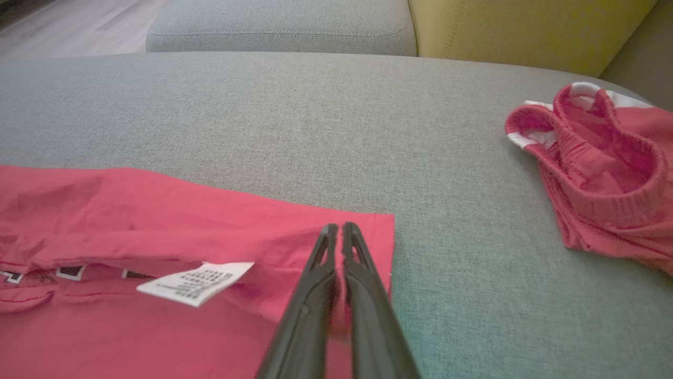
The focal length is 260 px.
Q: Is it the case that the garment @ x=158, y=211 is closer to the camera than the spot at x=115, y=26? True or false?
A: True.
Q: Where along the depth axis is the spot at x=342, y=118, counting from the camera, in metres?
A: 0.237
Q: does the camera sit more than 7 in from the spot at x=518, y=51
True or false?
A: True.
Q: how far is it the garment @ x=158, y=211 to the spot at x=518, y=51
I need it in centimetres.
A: 53.3
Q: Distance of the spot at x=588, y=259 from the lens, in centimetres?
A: 16.5
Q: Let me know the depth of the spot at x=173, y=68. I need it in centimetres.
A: 30.9
